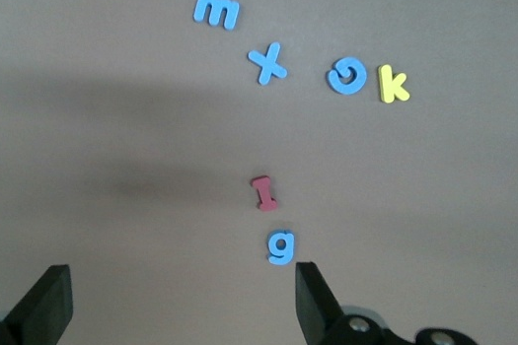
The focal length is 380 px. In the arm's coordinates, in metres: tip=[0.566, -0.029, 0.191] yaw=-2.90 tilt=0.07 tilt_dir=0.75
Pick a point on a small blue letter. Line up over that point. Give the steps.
Small blue letter: pixel (348, 67)
Going straight down, the gripper lands at: (208, 163)
Gap right in the image ≈ 0.123 m
Gap up in the image ≈ 0.087 m
Image right, in the arm's axes = (cos(yaw), sin(yaw)) = (cos(-2.90), sin(-2.90)) = (-0.971, -0.239)
Image up, in the arm's axes = (-sin(yaw), cos(yaw)) = (0.239, -0.971)
Move = gap right × image right + gap up × image up = 0.123 × (-0.971, -0.239) + 0.087 × (0.239, -0.971) = (-0.099, -0.114) m
Target = tip + move = (0.566, -0.029) + (-0.099, -0.114) = (0.467, -0.143) m
Distance to move = √((-0.099)² + (-0.114)²) = 0.151 m
Already lined up (within 0.02 m)? 0.151 ≥ 0.02, so no
